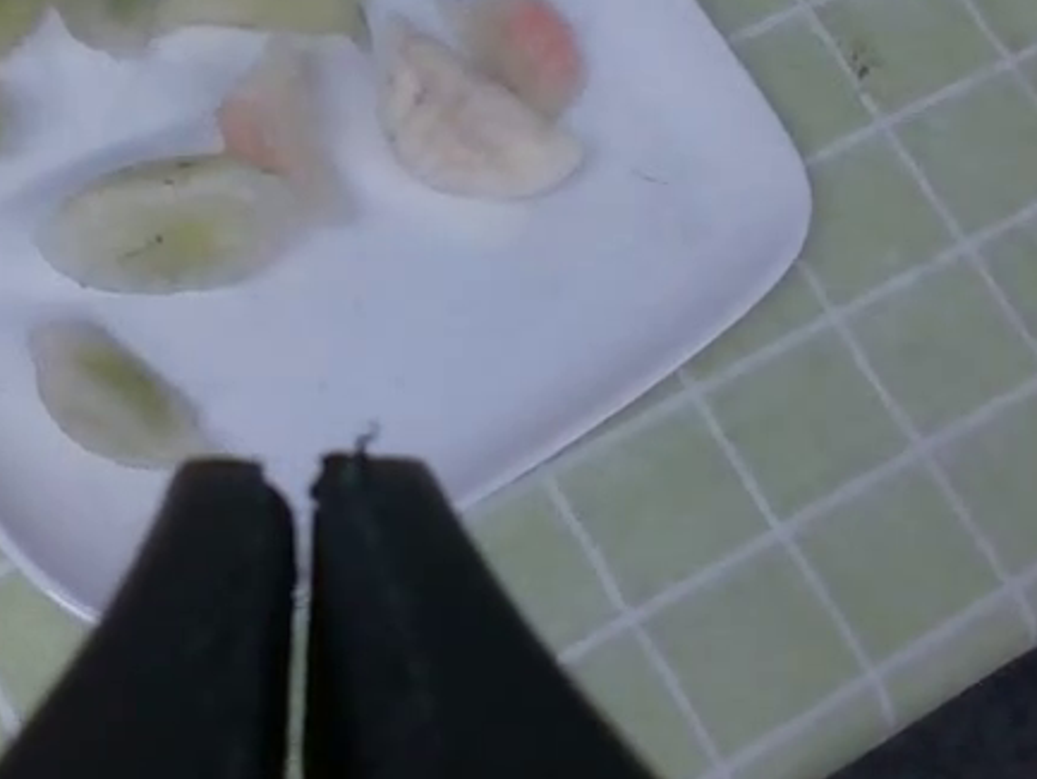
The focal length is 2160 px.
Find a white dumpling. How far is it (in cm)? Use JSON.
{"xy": [480, 142], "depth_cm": 53.7}
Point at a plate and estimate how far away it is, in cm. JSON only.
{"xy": [458, 329], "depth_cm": 53.2}
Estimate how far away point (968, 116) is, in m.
0.604
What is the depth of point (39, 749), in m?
0.084
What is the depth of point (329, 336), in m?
0.524
